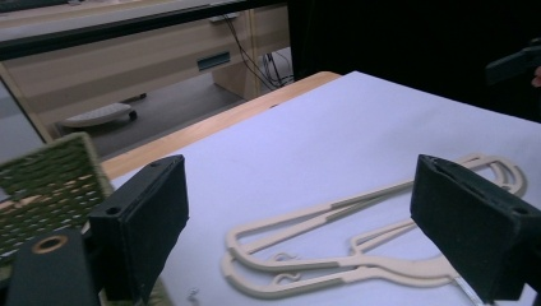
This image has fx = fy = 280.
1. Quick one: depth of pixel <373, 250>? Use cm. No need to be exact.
Maybe 31 centimeters.
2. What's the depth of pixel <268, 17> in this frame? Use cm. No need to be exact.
It's about 166 centimeters away.
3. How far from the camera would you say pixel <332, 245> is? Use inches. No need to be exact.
About 12 inches.
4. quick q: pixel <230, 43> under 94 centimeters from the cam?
No.
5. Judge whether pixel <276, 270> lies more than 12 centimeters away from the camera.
Yes.
